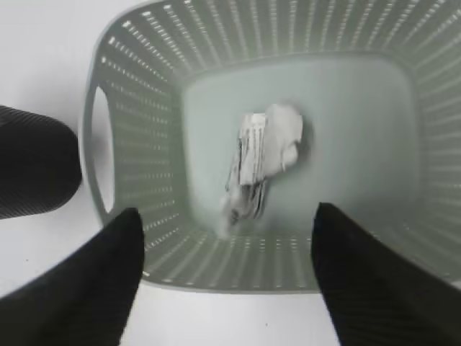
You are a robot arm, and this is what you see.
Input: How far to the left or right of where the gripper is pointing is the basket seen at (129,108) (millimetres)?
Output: 56 mm left
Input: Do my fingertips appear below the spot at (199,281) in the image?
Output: no
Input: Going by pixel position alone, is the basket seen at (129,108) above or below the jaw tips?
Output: above
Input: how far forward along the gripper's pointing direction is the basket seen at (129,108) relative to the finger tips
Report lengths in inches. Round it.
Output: 4 in
